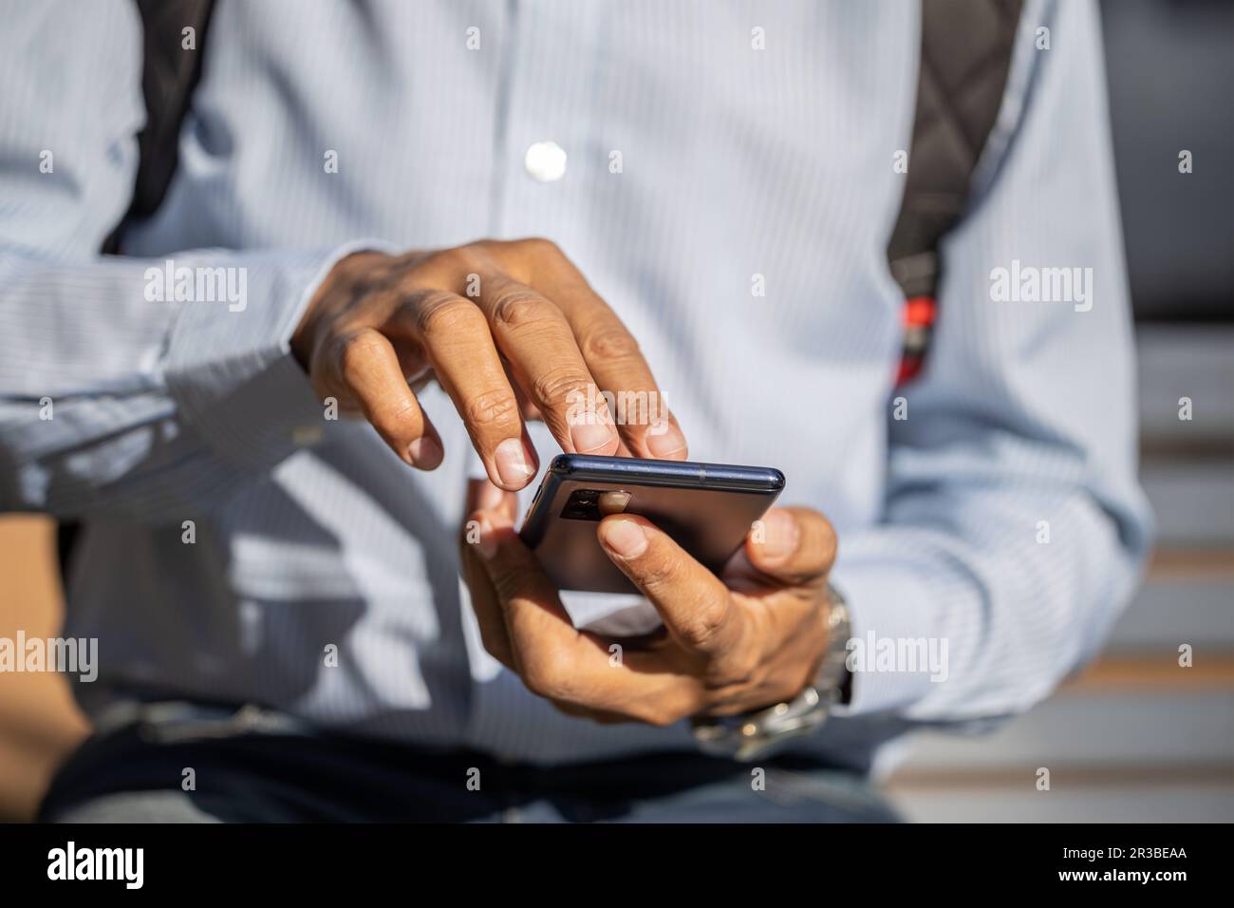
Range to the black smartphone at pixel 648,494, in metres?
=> 0.488 m.
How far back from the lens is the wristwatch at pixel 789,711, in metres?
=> 0.624 m.
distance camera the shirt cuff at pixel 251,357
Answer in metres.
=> 0.554 m.
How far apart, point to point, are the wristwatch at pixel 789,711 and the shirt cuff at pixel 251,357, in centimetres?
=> 24.0 cm.
